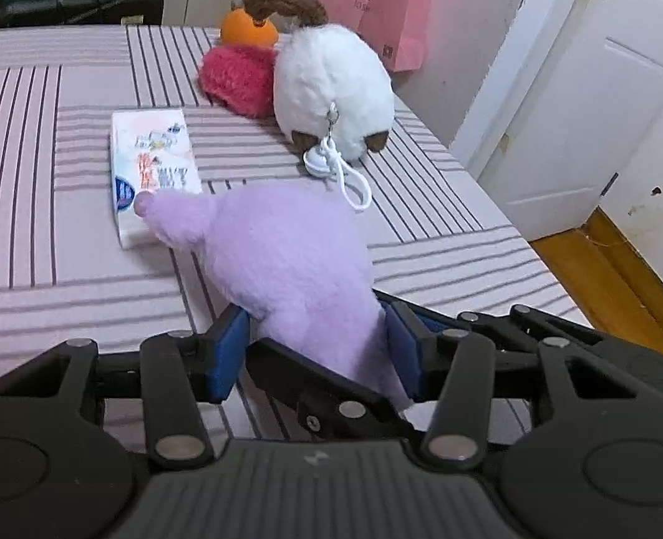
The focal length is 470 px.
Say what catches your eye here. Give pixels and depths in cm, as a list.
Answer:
- tissue pack [151, 168]: 20.7 cm
- striped cover [15, 204]: 19.0 cm
- white plush [333, 87]: 24.8 cm
- white door [619, 37]: 81.2 cm
- purple plush toy [283, 256]: 15.2 cm

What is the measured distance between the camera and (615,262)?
5.024ft

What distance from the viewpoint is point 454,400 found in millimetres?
78

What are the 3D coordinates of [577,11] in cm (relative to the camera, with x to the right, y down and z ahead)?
(48.7, -47.7, 70.5)

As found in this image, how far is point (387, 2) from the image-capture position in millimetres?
826

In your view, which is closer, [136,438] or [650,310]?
[136,438]

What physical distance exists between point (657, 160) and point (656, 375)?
160.7cm

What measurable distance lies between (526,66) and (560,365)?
2.881ft

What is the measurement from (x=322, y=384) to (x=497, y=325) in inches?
3.13

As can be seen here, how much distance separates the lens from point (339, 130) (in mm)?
262

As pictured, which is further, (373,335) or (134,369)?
(373,335)

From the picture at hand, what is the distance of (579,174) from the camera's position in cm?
124.7

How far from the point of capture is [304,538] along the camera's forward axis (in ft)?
0.151

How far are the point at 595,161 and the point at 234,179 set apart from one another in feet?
4.409

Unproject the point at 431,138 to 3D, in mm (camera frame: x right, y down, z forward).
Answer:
(82, -104, 362)

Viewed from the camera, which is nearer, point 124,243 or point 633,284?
point 124,243

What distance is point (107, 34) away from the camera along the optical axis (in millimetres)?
317

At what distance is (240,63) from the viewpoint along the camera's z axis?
279 millimetres
